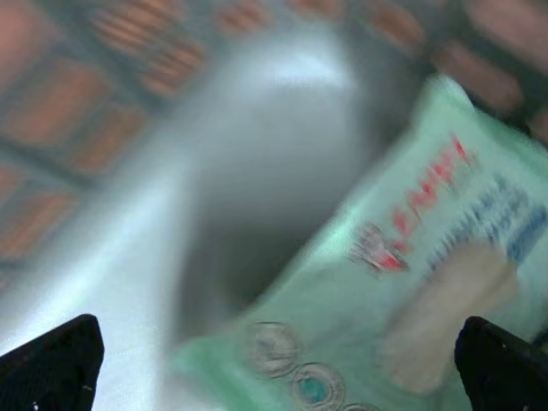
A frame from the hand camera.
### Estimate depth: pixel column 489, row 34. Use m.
0.107

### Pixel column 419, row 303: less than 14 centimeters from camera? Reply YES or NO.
YES.

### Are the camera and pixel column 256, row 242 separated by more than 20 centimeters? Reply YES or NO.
NO.

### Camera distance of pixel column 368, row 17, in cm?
13.2

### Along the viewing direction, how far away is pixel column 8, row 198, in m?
0.118

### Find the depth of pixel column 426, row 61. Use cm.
12.9

